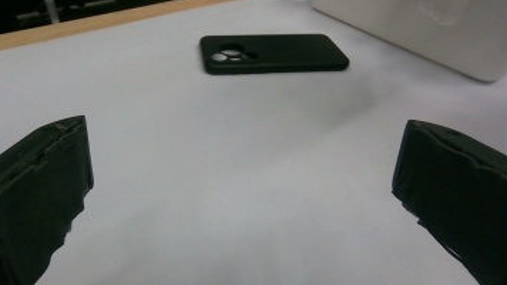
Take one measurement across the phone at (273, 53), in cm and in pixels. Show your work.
True span ≈ 16.0 cm
Opposite edges: (203, 55), (341, 52)
Span in pixels = √((341 − 203)² + (55 − 52)²) = 138 px
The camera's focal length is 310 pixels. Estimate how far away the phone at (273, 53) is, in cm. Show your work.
Depth = focal length × true span / span in pixels = 310 × 16.0 / 138 = 35.9 cm
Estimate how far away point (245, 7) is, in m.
0.482
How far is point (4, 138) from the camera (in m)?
0.243
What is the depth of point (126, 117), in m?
0.269
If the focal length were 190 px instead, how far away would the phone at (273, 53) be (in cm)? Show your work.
Depth = focal length × true span / span in pixels = 190 × 16.0 / 138 = 22.0 cm
